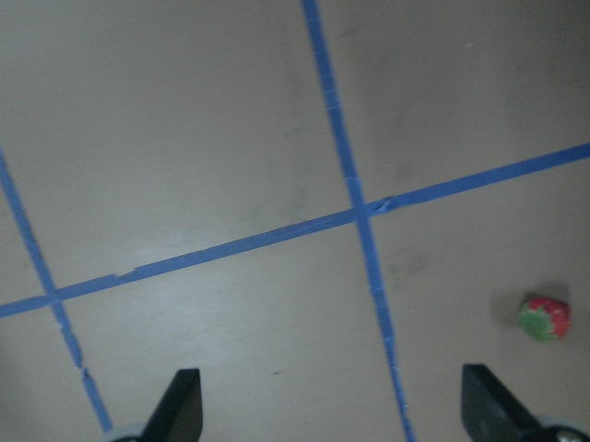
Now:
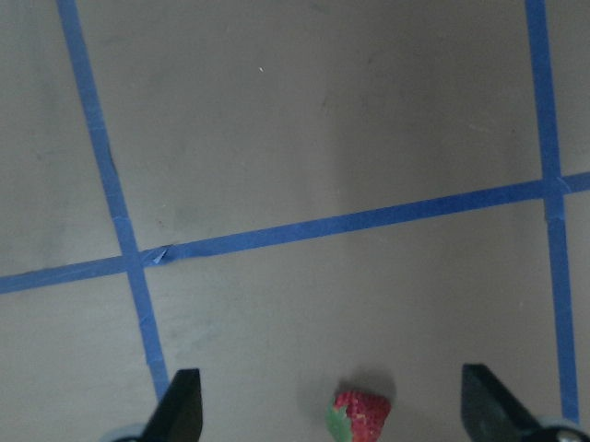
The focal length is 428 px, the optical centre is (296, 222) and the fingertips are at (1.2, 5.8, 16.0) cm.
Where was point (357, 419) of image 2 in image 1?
[555, 313]
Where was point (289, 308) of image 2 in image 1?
[487, 238]
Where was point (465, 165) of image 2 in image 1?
out of view
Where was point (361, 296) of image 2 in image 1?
[545, 224]
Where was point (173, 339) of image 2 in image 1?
[392, 272]
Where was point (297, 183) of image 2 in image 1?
[493, 137]
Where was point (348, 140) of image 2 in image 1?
[535, 98]
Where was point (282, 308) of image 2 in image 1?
[481, 238]
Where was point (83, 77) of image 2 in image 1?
[323, 66]
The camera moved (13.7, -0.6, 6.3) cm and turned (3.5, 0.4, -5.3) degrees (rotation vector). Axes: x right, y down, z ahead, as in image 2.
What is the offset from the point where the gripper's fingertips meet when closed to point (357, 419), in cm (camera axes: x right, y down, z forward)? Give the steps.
Same point in image 1: (555, 313)
Lens distortion: small
Without the rotation = (555, 313) rotated by (-3.5, -0.4, 5.3) degrees = (544, 364)
Parallax in x = 544 - 357 = 187 px
Pixels from centre = 544 - 296 = 248 px
Depth = (focal length · move right - pixels from centre · move ahead) / parallax = (428 · 13.7 - 248 · 6.3) / 187 = (5863.6 - 1562.4) / 187 = 4301.2 / 187 = 23.0 cm
Right of the camera = (x - centre x) · depth / focal length = (357 - 296) · 23.0 / 428 = 3.3 cm
Down from the camera = (y - centre y) · depth / focal length = (419 - 222) · 23.0 / 428 = 10.6 cm
From the fingertips = (right, down, depth) - fingertips = (3.3, 10.6, 23.0) - (1.2, 5.8, 16.0) = (2.1, 4.8, 7.0) cm
Between the fingers? no
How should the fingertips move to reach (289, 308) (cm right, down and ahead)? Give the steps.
Same point in image 1: (487, 238)
Lens distortion: small
Without the rotation = (487, 238) rotated by (-3.5, -0.4, 5.3) degrees = (481, 282)
Parallax in x = 481 - 289 = 192 px
Pixels from centre = 481 - 296 = 185 px
Depth = (focal length · move right - pixels from centre · move ahead) / parallax = (428 · 13.7 - 185 · 6.3) / 192 = (5863.6 - 1165.5) / 192 = 4698.1 / 192 = 24.5 cm
Right of the camera = (x - centre x) · depth / focal length = (289 - 296) · 24.5 / 428 = -0.4 cm
Down from the camera = (y - centre y) · depth / focal length = (308 - 222) · 24.5 / 428 = 4.9 cm
From the fingertips = (right, down, depth) - fingertips = (-0.4, 4.9, 24.5) - (1.2, 5.8, 16.0) = (-1.6, -0.9, 8.5) cm
Between the fingers? no
